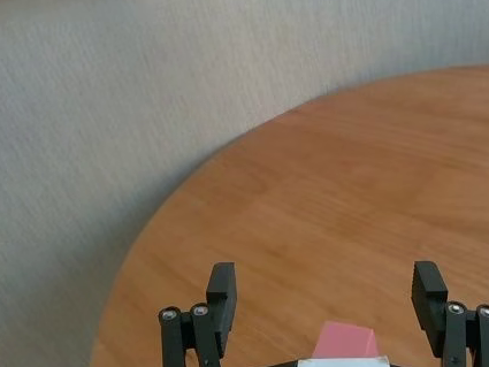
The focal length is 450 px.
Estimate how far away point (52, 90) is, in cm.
43.3
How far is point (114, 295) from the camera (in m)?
0.376
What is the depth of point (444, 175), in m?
0.411
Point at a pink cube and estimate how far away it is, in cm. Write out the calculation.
Pixel: (348, 341)
Edges: (318, 339), (375, 339)
Size in pixels = 375 - 318 = 57 px
Actual size ≈ 3.3 cm
Distance = focal length * actual size / size in pixels = 450 * 3.3 / 57 = 26.1 cm
